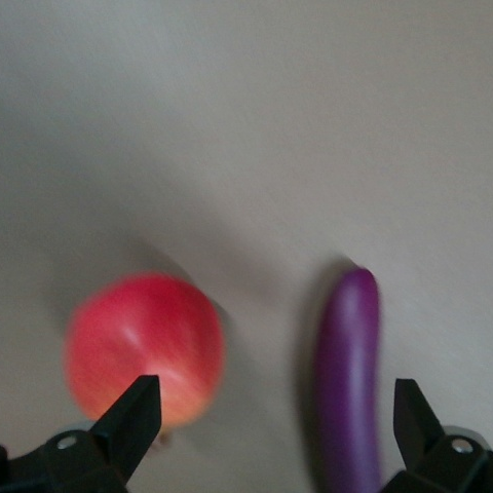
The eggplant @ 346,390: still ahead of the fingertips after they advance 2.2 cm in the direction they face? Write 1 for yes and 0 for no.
1
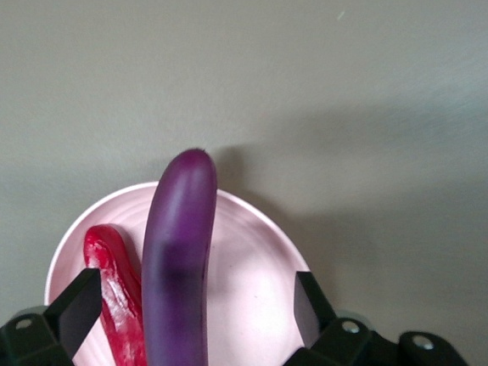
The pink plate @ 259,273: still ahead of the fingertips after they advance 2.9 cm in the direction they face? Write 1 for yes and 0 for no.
1
